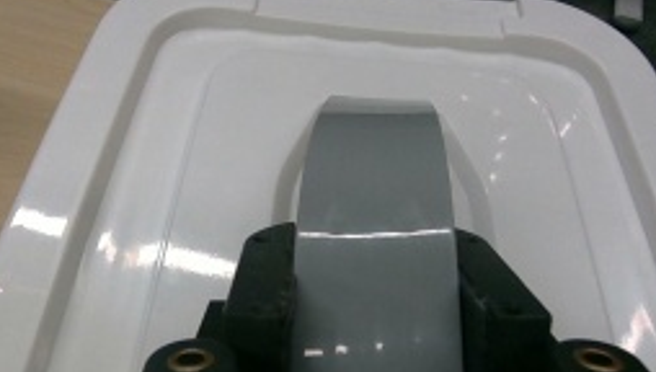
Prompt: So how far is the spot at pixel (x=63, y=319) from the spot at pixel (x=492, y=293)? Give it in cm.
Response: 12.5 centimetres

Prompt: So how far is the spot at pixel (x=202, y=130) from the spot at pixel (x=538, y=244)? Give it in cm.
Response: 12.1 centimetres

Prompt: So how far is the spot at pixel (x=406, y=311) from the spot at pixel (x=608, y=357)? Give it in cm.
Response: 2.7 centimetres

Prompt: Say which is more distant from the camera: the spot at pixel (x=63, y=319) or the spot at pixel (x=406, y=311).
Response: the spot at pixel (x=63, y=319)

